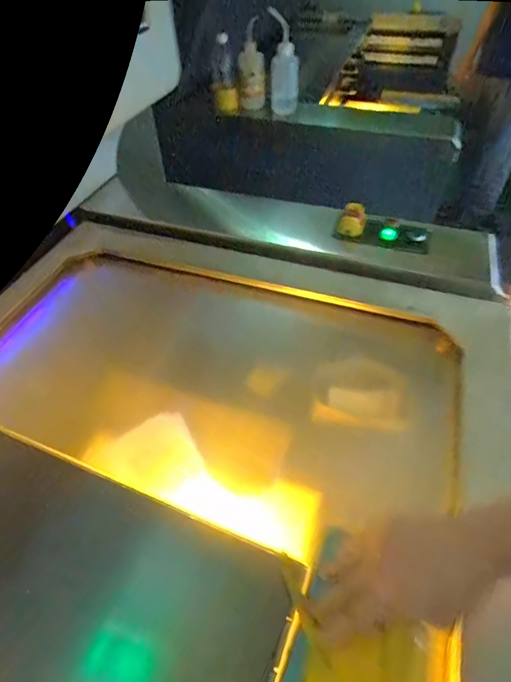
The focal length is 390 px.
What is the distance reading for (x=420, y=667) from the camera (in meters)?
0.33

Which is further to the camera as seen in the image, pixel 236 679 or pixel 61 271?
pixel 61 271

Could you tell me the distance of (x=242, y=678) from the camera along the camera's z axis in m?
0.56

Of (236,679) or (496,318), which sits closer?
(236,679)

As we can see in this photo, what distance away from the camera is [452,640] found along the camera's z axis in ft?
1.08

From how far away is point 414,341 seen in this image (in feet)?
2.31

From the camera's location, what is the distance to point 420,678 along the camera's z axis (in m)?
0.33

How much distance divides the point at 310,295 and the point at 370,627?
1.641ft

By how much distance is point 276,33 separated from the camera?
1064 millimetres

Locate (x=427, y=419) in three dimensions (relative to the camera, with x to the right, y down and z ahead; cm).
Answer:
(34.4, 15.7, 78.8)

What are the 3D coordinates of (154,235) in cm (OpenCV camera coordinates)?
(-21.0, -22.0, 82.3)

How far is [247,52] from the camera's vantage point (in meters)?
1.11

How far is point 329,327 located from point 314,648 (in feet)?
1.68

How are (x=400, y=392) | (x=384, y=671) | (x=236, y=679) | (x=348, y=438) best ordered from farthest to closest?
(x=348, y=438) → (x=400, y=392) → (x=236, y=679) → (x=384, y=671)

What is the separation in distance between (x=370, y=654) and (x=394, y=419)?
528 mm

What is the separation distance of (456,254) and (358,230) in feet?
0.92

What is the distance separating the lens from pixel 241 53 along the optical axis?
1120 mm

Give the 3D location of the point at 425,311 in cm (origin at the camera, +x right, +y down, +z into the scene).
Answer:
(31.4, -5.5, 72.9)

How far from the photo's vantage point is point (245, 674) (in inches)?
22.29

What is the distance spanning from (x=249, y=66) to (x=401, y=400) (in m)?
1.02

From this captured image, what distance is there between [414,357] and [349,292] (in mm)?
169

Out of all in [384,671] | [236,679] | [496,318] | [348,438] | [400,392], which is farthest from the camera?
[348,438]

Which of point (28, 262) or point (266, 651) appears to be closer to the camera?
point (266, 651)
